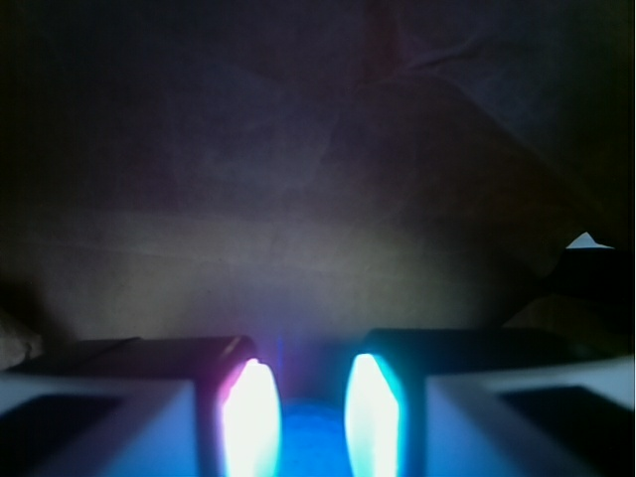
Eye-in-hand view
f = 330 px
Looking at this photo, what's the depth of the point at x=454, y=298?
about 0.092m
What's the z-distance of the point at x=560, y=303 from the camera?
about 0.092m
Let me know the depth of the point at x=448, y=268.
about 0.091m
How far off is the point at x=472, y=251 from whoever took this picture?
about 0.091m
What's the depth to the point at x=421, y=270?
about 0.090m
What's the range from the camera to the point at x=362, y=274?
about 0.089m
